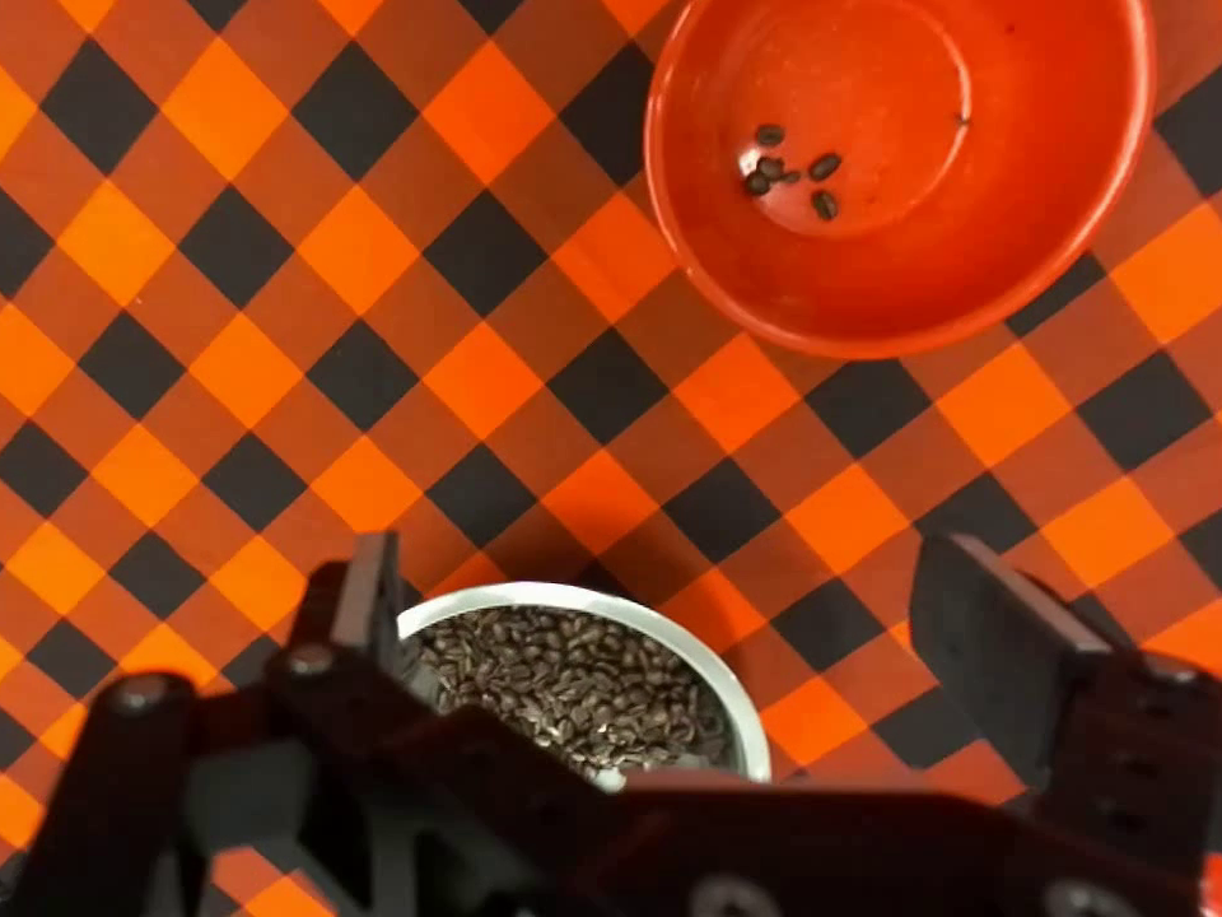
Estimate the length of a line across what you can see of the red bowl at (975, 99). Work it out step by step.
Real size ≈ 15.7 cm
Edges: (648, 178), (1127, 178)
Size in the image = 1127 - 648 = 479 px
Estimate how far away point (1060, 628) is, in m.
0.129
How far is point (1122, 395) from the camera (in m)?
0.395
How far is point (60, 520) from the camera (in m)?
0.487
